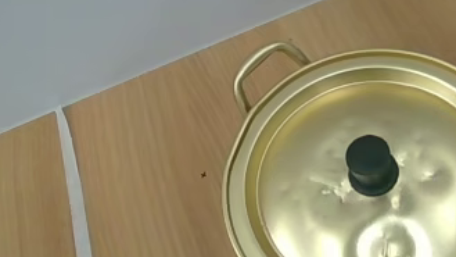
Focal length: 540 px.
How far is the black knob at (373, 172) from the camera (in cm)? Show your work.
Actual span: about 3.5 cm
Opposite edges: (356, 138), (384, 194)
Span in the image = sqrt((384 - 356)^2 + (194 - 138)^2) = 63 px
Distance = focal length * actual span / span in the image = 540 * 3.5 / 63 = 30.0 cm
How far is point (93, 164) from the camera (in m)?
0.437
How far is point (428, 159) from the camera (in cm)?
29.6
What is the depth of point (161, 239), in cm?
39.4
